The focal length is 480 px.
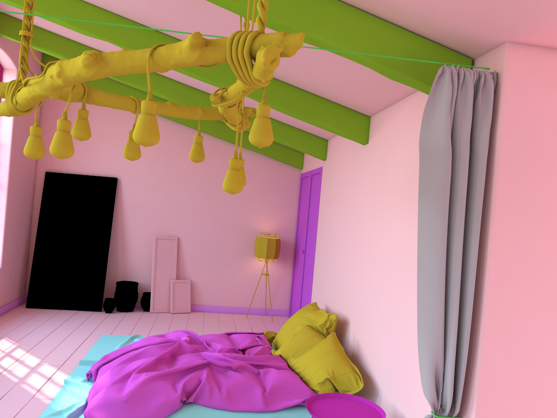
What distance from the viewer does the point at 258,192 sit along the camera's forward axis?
8.57 metres

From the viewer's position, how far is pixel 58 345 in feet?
19.4

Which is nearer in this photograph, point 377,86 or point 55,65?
point 55,65

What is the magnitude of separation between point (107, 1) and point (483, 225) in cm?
375

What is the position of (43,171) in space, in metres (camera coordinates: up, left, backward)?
(0.72, 3.93, -8.06)

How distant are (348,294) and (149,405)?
7.74 ft

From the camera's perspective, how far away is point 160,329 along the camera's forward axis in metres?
7.06

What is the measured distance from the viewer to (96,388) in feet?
14.0

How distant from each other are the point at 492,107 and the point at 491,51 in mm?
389

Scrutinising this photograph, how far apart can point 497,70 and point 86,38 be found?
504 cm

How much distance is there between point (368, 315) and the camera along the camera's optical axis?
15.0ft

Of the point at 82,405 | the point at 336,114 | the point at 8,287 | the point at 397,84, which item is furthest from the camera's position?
the point at 8,287

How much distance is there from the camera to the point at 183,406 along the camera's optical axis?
157 inches

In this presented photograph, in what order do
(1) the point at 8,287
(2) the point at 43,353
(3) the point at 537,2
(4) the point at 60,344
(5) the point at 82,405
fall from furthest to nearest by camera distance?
(1) the point at 8,287 → (4) the point at 60,344 → (2) the point at 43,353 → (5) the point at 82,405 → (3) the point at 537,2

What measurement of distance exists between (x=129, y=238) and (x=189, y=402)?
475cm

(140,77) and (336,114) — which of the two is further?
(140,77)

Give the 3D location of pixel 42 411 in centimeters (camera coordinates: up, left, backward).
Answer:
(-168, 201, -411)

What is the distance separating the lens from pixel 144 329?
7.02 meters

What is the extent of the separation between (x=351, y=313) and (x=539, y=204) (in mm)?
2701

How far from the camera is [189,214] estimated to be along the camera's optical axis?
841cm

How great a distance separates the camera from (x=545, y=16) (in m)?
2.37

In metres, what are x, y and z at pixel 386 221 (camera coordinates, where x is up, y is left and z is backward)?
(-0.06, -0.97, -4.32)

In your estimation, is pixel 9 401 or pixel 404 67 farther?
pixel 9 401
